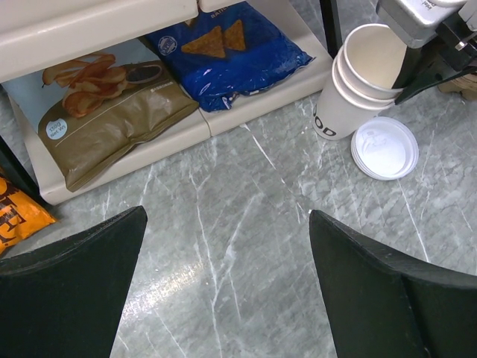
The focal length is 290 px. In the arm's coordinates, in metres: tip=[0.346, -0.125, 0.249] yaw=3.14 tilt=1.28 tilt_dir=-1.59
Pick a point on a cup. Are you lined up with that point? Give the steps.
Cup: pixel (373, 50)
Spot straight below the gripper: (225, 268)
Gap right in the picture ≈ 0.165 m
Gap up in the picture ≈ 0.229 m
Picture right, in the arm's axes = (cos(yaw), sin(yaw)) = (cos(3.14), sin(3.14)) = (-1.000, 0.002)
Picture up, in the arm's axes = (-sin(yaw), cos(yaw)) = (-0.002, -1.000)
Move = gap right × picture right + gap up × picture up = 0.165 × (-1.000, 0.002) + 0.229 × (-0.002, -1.000) = (-0.165, -0.229) m
Goal = tip + move = (0.346, -0.125) + (-0.165, -0.229) = (0.181, -0.354) m
Length of the move = √((-0.165)² + (-0.229)²) = 0.282 m
Lined up (within 0.02 m)? 0.282 ≥ 0.02, so no
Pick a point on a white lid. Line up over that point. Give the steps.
White lid: pixel (384, 149)
Spot straight below the gripper: (225, 268)
Gap right in the picture ≈ 0.225 m
Gap up in the picture ≈ 0.165 m
Picture right, in the arm's axes = (cos(yaw), sin(yaw)) = (cos(3.14), sin(3.14)) = (-1.000, 0.002)
Picture up, in the arm's axes = (-sin(yaw), cos(yaw)) = (-0.002, -1.000)
Move = gap right × picture right + gap up × picture up = 0.225 × (-1.000, 0.002) + 0.165 × (-0.002, -1.000) = (-0.225, -0.165) m
Goal = tip + move = (0.346, -0.125) + (-0.225, -0.165) = (0.121, -0.290) m
Length of the move = √((-0.225)² + (-0.165)²) = 0.279 m
Already lined up (within 0.02 m)? 0.279 ≥ 0.02, so no
